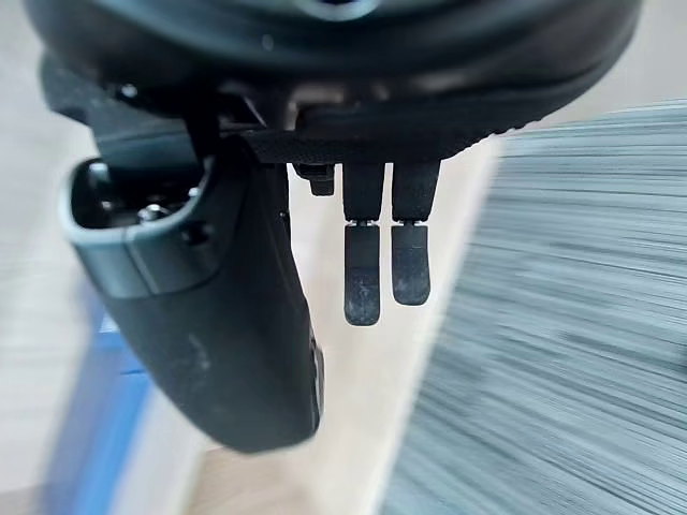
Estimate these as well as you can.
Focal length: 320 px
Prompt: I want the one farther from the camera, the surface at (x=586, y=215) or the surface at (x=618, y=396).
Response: the surface at (x=586, y=215)

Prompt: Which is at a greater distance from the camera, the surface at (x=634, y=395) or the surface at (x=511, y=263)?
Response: the surface at (x=511, y=263)

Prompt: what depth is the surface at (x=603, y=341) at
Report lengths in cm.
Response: approx. 49.0cm

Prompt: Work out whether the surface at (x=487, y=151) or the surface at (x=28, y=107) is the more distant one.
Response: the surface at (x=487, y=151)

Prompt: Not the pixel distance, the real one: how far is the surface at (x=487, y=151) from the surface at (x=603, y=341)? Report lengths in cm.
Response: approx. 40.6cm

